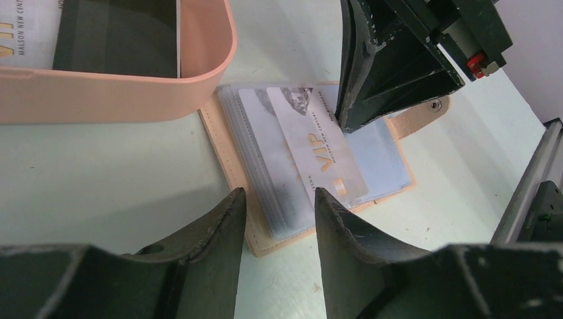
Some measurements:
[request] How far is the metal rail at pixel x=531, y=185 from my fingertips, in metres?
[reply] ~0.357 m
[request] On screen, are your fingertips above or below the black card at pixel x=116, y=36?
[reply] Below
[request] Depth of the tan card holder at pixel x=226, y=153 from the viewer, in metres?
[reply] ~0.166 m
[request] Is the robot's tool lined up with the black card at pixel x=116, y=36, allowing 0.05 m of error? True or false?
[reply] False
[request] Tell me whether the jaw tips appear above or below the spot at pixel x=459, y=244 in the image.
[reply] Above
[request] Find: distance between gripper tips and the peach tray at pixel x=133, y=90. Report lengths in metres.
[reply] ~0.083 m
